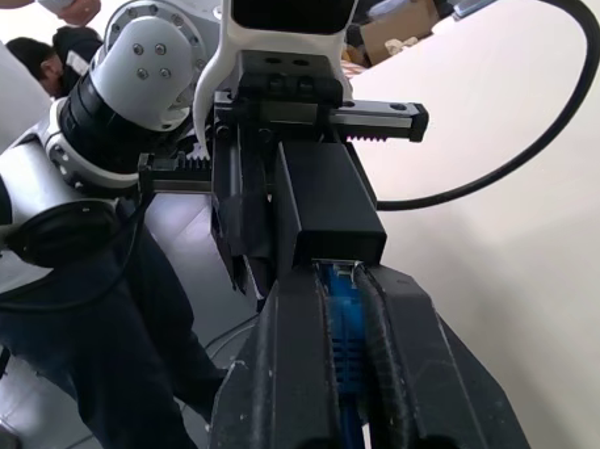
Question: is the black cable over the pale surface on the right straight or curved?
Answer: it's curved in a big arc.

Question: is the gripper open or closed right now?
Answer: closed on something blue

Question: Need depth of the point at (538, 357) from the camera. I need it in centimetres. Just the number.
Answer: 23.5

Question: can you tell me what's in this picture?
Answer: a black robot gripper is holding a blue connector-like piece next to a pale surface, with a white robot arm and someone in dark pants off to the left.

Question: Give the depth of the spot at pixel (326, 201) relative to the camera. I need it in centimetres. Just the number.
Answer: 11.5

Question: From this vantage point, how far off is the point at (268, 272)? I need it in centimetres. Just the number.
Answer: 12.8

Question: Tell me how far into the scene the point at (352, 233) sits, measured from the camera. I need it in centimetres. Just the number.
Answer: 10.5

